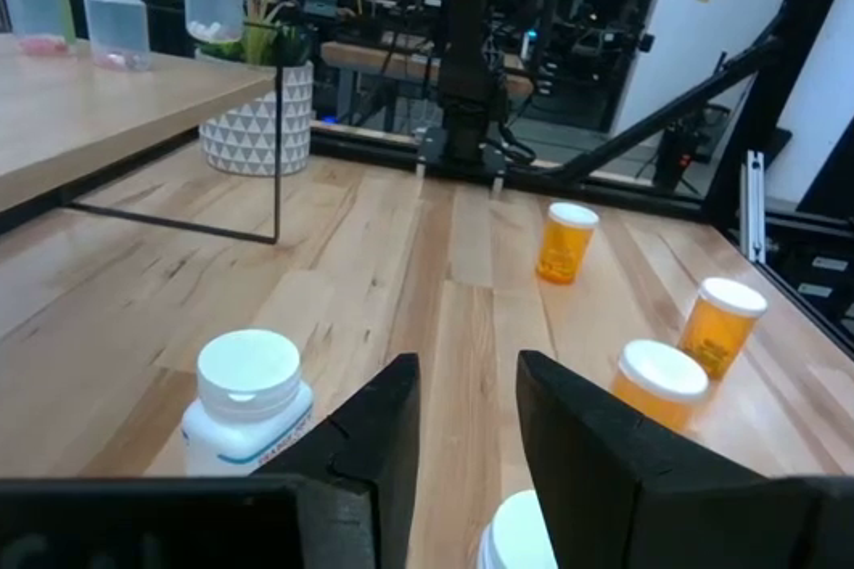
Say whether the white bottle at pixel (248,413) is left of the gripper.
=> Yes
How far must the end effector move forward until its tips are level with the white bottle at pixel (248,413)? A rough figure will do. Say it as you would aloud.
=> Seven centimetres
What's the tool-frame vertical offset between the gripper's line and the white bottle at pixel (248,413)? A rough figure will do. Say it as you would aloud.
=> Down: six centimetres
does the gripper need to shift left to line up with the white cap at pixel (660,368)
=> No
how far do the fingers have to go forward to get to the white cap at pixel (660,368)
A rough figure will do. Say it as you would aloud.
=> Fifteen centimetres
